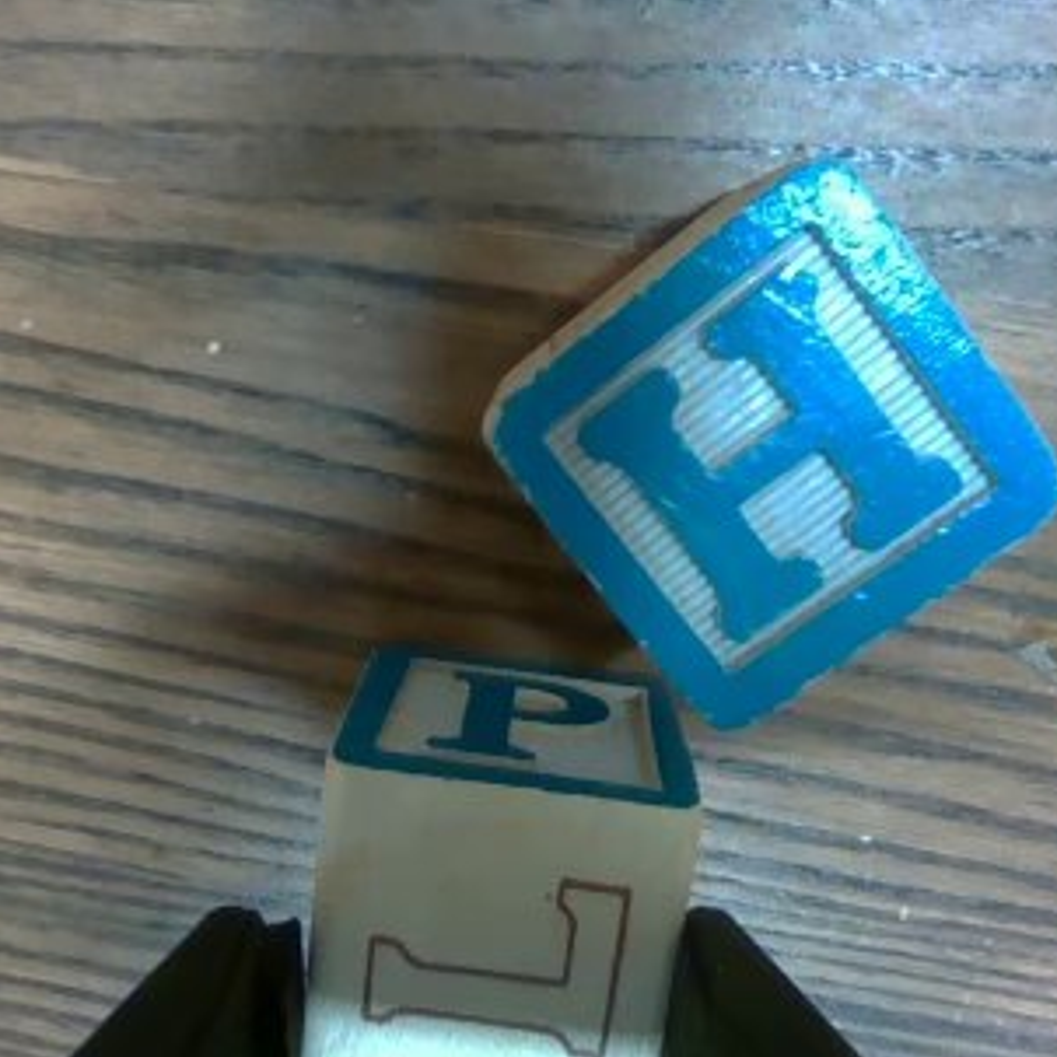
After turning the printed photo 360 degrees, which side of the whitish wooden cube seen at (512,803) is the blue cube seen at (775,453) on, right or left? right
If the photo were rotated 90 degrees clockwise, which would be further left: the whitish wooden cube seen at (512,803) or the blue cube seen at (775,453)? the whitish wooden cube
